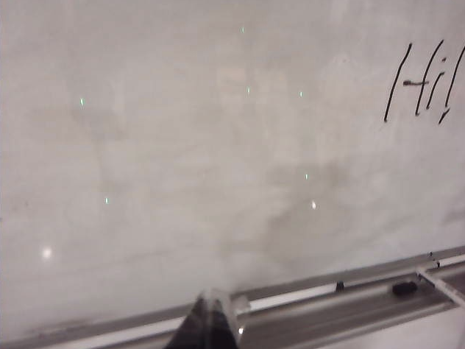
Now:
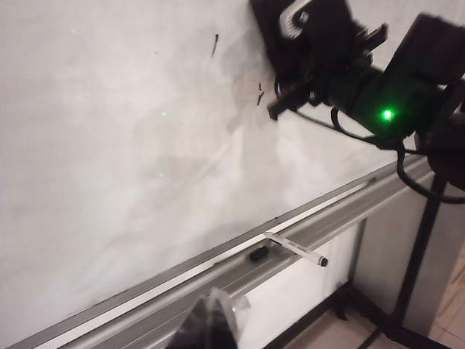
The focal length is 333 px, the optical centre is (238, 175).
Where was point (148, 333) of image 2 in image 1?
[279, 335]
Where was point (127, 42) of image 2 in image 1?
[319, 48]
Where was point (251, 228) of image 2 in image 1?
[399, 258]
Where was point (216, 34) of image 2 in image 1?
[410, 44]
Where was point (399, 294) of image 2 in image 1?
out of view
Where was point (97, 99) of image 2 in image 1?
[280, 102]
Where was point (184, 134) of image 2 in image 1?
[351, 144]
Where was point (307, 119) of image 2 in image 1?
out of view
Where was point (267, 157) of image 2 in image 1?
[437, 182]
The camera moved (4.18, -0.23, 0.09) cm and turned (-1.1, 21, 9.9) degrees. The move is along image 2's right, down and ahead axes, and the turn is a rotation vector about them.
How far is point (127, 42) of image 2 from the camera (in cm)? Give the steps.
In image 1: (319, 48)
Lens distortion: small
Without the rotation = (319, 48) rotated by (1.1, -21, -9.9) degrees = (172, 40)
Disparity in x = 172 - 127 = 45 px
Pixels from centre = 172 - 238 = -66 px
Depth = (focal length * move right - pixels from centre * move ahead) / disparity = (333 * 4.18 - (-66) * 0.09) / 45 = (1391.94 - (-5.94)) / 45 = 1397.88 / 45 = 31.1 cm
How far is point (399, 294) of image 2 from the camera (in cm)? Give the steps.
In image 1: out of view, so can't triangulate
Depth: about 162.9 cm
